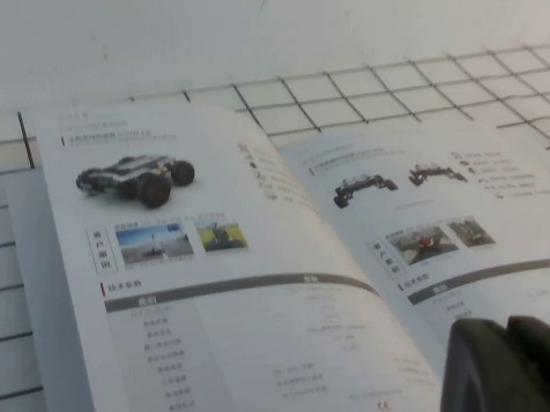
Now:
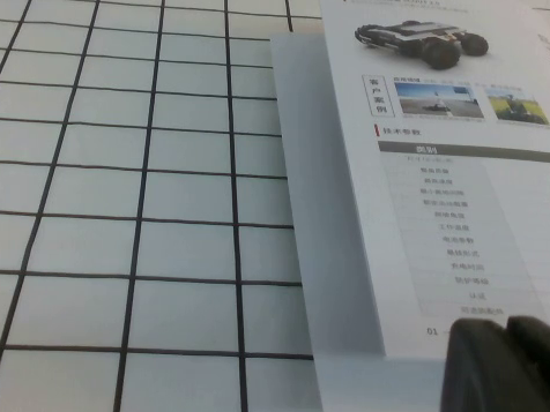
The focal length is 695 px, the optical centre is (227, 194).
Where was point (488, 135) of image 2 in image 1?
[198, 271]
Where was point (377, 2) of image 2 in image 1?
[92, 144]
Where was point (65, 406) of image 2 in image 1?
out of view
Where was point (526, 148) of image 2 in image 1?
[230, 276]
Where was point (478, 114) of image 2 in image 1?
[189, 251]
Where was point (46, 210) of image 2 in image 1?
out of view
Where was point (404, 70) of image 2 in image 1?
[124, 215]
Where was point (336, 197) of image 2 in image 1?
hidden
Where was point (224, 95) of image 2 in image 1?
out of view
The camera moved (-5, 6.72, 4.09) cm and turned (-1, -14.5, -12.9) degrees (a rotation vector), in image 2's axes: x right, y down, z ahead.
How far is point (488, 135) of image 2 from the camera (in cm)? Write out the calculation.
Match in image 1: (198, 271)
Lens distortion: small
With the camera's turn undone = (198, 271) rotated by (1, 14.5, 12.9) degrees = (359, 272)
Parallax in y = 272 - 135 = 137 px
Pixels from centre = 272 - 194 = 78 px
Depth = (focal length * move down - pixels from centre * move ahead) / parallax = (695 * 6.72 - 78 * 4.09) / 137 = (4670.4 - 319.02) / 137 = 4351.38 / 137 = 31.8 cm
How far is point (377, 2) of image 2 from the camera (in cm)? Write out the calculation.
Match in image 1: (92, 144)
Lens distortion: small
With the camera's turn undone = (92, 144) rotated by (1, 14.5, 12.9) degrees = (284, 124)
Parallax in y = 124 - 2 = 122 px
Pixels from centre = 124 - 194 = -70 px
Depth = (focal length * move down - pixels from centre * move ahead) / parallax = (695 * 6.72 - (-70) * 4.09) / 122 = (4670.4 - (-286.3)) / 122 = 4956.7 / 122 = 40.6 cm
